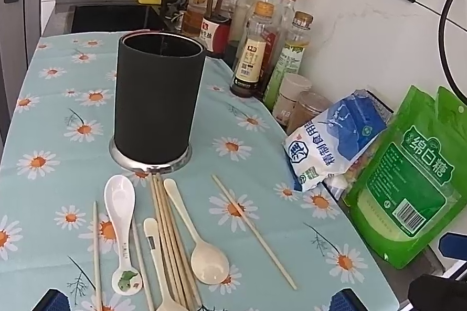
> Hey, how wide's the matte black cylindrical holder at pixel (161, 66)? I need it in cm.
I'd say 10.0 centimetres.
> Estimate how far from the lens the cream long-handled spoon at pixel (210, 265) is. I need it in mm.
It's roughly 334 millimetres from the lens.
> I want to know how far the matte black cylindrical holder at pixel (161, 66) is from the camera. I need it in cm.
The matte black cylindrical holder at pixel (161, 66) sits about 32.9 centimetres away.
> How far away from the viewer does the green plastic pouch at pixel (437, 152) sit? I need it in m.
It's roughly 0.314 metres from the lens.
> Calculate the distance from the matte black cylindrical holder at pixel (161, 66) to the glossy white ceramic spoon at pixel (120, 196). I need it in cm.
Roughly 15.5 centimetres.
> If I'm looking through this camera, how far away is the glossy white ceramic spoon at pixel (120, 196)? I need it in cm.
It's about 36.9 centimetres away.
